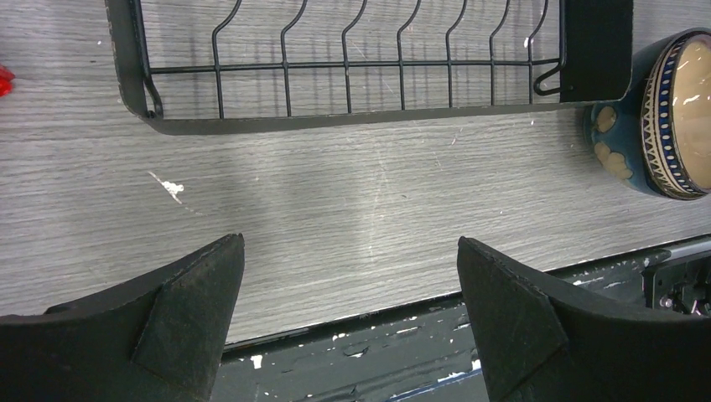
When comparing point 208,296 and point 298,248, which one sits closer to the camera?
point 208,296

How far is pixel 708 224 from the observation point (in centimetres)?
39.2

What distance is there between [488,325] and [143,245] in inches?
7.25

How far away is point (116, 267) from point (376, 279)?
15.9cm

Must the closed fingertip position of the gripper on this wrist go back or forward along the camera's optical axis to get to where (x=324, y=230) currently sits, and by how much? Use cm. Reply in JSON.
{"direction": "forward", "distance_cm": 9.0}

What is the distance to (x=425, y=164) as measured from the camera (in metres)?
0.262

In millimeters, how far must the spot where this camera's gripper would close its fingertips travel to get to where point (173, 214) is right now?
117

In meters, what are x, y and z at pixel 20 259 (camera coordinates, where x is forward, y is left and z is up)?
(0.183, 0.171, -0.029)

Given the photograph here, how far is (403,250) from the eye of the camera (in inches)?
10.31

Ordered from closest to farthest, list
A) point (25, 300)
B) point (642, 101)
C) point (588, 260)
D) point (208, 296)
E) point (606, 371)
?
1. point (606, 371)
2. point (208, 296)
3. point (25, 300)
4. point (642, 101)
5. point (588, 260)

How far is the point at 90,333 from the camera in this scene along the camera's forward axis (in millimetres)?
64

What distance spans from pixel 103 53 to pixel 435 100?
203 millimetres

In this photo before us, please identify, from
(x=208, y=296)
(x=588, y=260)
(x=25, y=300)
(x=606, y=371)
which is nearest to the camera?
(x=606, y=371)

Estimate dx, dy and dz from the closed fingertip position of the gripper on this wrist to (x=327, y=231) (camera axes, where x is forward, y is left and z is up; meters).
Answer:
(0.091, 0.016, -0.001)

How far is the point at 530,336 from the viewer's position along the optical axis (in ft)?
0.291

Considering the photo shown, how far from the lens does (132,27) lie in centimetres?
16.3

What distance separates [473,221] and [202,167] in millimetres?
197

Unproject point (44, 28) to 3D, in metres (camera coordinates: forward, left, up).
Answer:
(0.178, 0.154, 0.087)

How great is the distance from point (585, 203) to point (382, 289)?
0.682 ft

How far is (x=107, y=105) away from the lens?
0.625 ft

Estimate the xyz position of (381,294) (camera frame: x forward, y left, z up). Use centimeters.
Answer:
(25.9, -1.9, -6.5)

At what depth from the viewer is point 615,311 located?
7.3cm

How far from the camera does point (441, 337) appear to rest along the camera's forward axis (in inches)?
11.02

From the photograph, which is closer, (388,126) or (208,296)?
(208,296)

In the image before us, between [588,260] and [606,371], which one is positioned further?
[588,260]

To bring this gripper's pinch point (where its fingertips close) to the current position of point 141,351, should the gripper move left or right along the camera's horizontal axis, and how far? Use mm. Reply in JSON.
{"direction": "left", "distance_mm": 45}

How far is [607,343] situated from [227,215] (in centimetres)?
19.7
